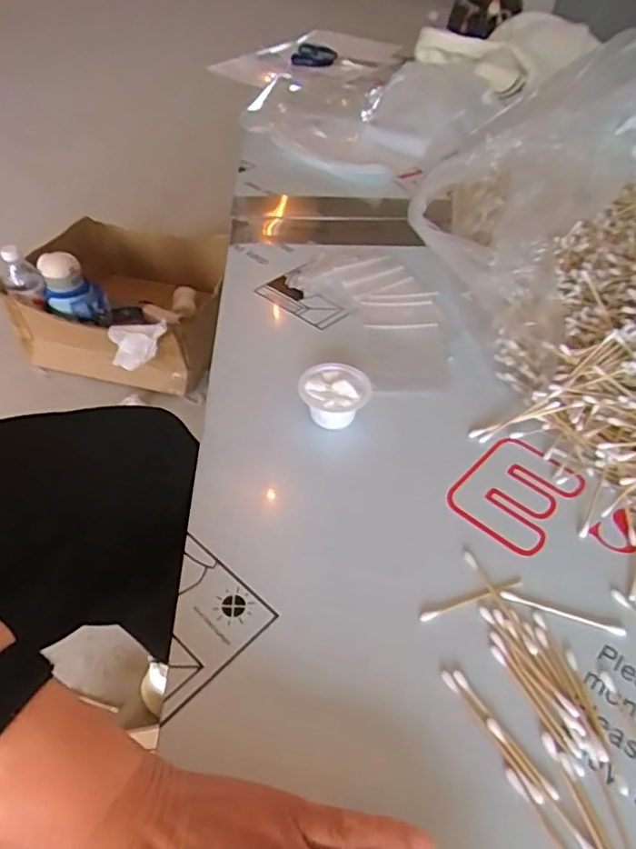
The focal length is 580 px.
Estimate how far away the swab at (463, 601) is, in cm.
34.7
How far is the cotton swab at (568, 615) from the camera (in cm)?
34.4
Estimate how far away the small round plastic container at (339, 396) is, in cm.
45.4
